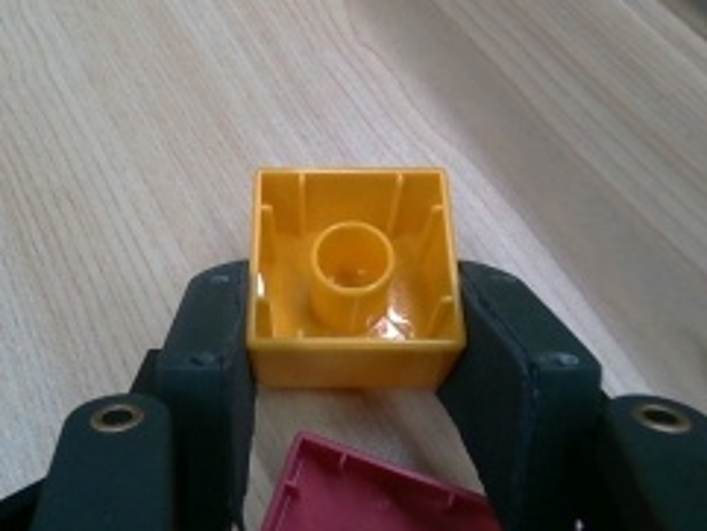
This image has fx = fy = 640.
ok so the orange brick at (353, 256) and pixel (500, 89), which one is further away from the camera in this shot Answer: pixel (500, 89)
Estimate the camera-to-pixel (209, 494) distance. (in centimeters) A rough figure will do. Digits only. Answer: 7
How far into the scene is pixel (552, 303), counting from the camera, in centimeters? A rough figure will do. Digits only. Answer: 12
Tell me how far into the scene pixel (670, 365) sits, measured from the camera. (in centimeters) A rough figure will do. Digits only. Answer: 11
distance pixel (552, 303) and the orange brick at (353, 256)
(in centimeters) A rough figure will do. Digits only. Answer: 4
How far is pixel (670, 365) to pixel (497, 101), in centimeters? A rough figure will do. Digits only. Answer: 6
